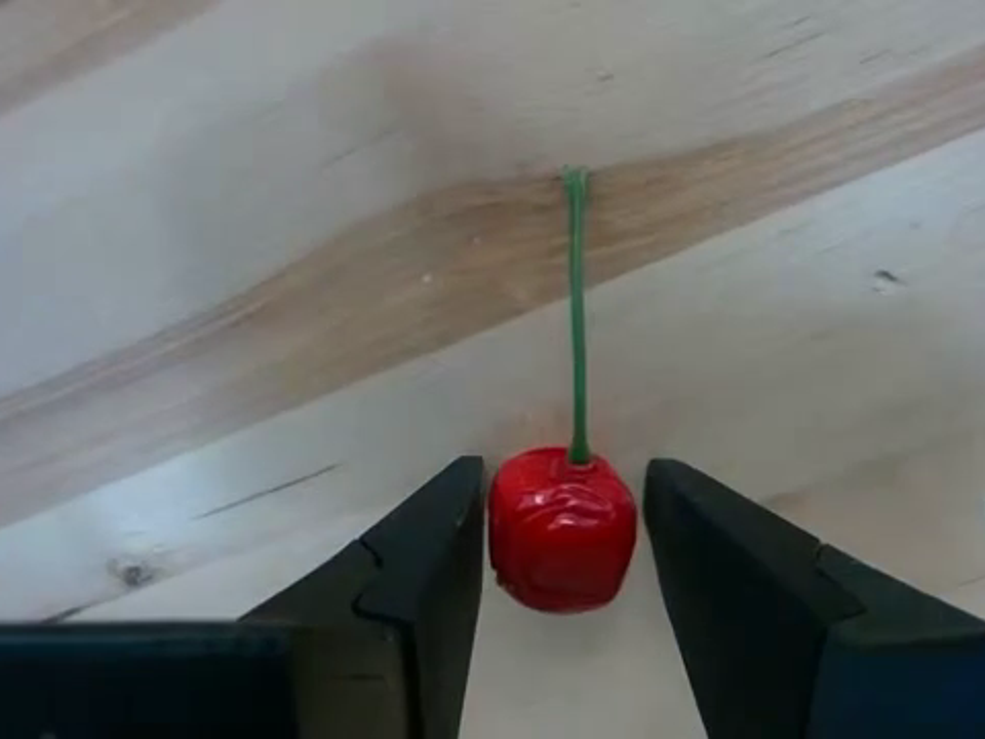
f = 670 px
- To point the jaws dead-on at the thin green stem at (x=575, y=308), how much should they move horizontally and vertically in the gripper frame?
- left by 0.2cm, then up by 3.0cm
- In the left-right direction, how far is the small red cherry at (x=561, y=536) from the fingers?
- left by 0.4cm
